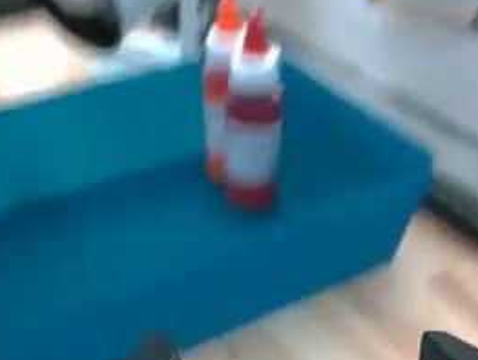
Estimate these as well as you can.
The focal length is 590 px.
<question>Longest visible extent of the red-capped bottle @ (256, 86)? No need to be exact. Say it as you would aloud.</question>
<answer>twelve centimetres</answer>
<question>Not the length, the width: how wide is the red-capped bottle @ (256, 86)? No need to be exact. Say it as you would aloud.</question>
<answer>three centimetres</answer>
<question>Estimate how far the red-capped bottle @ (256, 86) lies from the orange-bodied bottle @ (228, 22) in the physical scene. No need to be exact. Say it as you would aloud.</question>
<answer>five centimetres</answer>
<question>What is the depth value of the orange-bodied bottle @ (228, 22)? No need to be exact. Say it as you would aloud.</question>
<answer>thirty-five centimetres</answer>
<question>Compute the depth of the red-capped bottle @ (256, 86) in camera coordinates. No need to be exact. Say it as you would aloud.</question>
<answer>thirty-three centimetres</answer>
